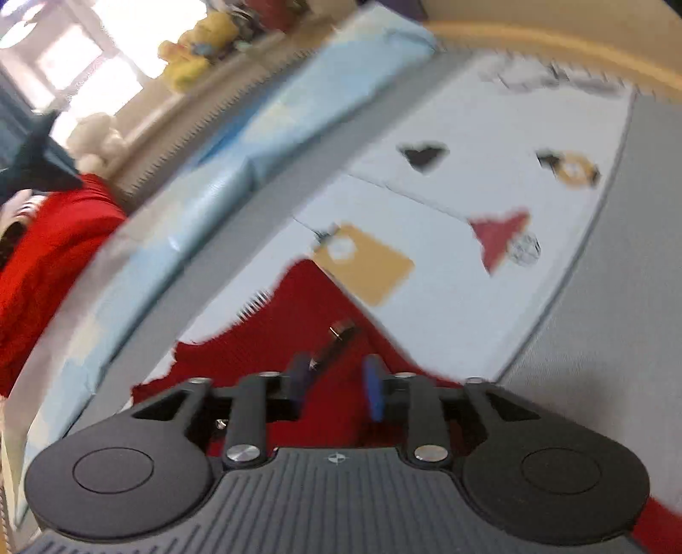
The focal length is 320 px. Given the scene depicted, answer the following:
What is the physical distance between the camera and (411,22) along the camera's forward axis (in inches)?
20.63

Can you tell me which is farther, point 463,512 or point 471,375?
point 471,375

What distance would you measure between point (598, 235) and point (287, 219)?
37.9cm

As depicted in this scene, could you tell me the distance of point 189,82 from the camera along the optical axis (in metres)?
0.863

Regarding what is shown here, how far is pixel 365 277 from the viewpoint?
0.320 m

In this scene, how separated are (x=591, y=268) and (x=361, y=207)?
0.873 feet

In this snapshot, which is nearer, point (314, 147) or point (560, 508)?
point (560, 508)

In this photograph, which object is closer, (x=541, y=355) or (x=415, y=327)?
(x=541, y=355)

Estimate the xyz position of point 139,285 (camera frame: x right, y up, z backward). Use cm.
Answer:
(-35.9, 0.3, -49.9)

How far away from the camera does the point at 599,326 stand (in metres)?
0.191

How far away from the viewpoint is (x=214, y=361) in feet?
1.073

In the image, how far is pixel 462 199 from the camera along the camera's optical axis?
0.319 m

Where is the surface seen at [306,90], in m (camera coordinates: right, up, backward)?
(-0.068, 0.417, -0.587)

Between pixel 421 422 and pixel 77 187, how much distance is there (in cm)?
92.3

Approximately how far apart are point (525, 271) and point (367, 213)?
19.2cm

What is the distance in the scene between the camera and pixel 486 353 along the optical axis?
0.751 feet

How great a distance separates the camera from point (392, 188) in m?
0.374
